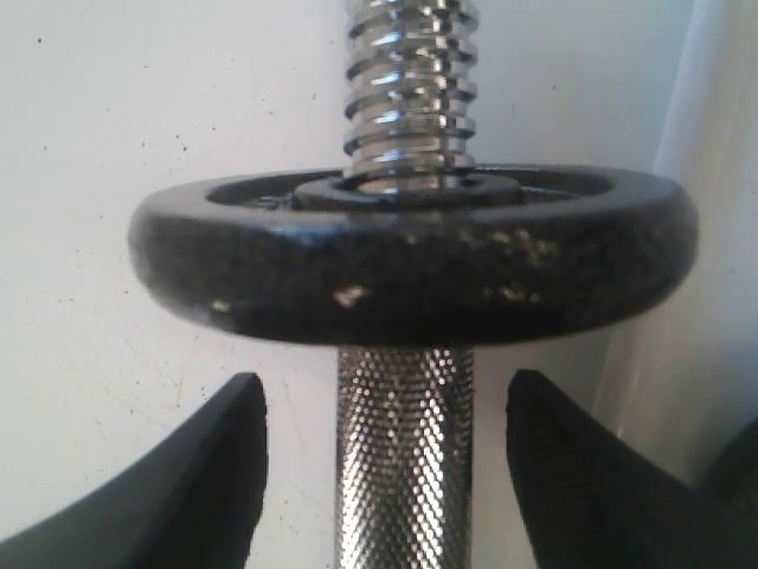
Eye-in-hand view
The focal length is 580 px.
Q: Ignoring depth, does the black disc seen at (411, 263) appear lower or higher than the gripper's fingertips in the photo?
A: higher
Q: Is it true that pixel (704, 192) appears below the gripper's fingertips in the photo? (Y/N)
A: N
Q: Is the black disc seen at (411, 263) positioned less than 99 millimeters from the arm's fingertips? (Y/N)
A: Y
